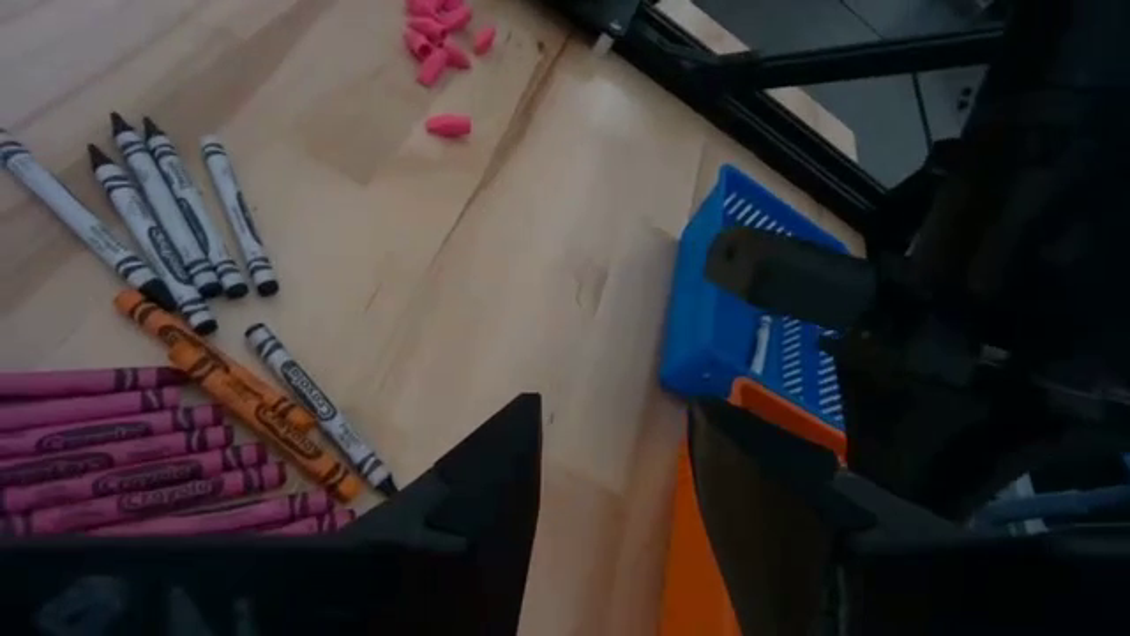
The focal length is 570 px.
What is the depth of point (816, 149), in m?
0.532
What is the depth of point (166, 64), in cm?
26.5
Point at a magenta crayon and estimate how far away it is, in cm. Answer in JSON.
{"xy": [73, 408], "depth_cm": 18.4}
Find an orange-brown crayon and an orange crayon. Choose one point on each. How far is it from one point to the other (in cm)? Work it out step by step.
Orange-brown crayon: pixel (189, 359), depth: about 20.3 cm
Orange crayon: pixel (159, 324), depth: about 20.7 cm
Difference across the image: about 1.9 cm
Depth difference = 20.7 - 20.3 = 0.4 cm
Total distance = sqrt(difference across the image^2 + depth difference^2) = sqrt(1.9^2 + 0.4^2) = 1.9 cm
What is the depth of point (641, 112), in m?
0.456
